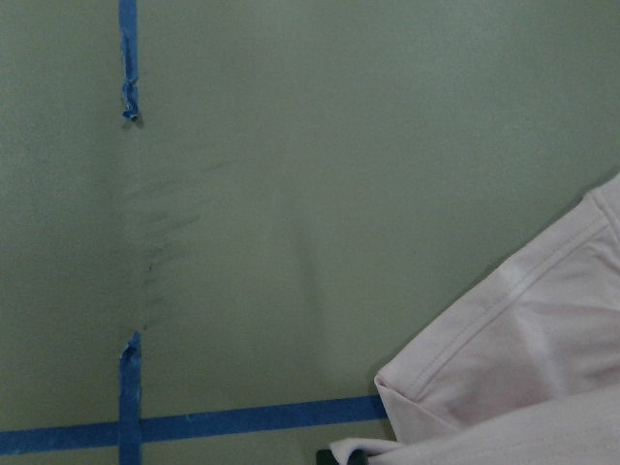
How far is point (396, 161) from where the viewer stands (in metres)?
0.224

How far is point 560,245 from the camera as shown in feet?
0.688

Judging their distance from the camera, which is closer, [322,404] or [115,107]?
[322,404]

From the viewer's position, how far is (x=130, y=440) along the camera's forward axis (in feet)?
0.651

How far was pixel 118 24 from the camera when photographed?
24.8 cm

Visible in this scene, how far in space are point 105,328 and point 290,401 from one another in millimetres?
92

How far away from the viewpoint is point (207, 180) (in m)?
0.225

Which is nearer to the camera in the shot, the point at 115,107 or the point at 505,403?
the point at 505,403

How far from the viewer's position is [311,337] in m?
0.206

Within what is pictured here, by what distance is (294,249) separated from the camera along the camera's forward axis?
0.707 ft

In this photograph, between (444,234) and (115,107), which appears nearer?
(444,234)

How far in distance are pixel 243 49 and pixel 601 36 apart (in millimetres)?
189

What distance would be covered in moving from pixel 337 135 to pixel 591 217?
0.417 ft

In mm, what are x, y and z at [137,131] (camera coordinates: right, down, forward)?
(-90, -54, 233)

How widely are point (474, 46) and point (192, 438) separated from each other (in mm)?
236

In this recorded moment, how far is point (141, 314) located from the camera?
21.1 centimetres

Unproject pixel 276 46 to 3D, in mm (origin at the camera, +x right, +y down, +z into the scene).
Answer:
(-18, -102, 242)

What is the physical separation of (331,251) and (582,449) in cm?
13.0

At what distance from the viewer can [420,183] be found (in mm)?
221

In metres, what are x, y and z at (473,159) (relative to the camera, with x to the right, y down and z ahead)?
(0.080, -0.037, 0.222)

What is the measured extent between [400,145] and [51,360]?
19.5 cm
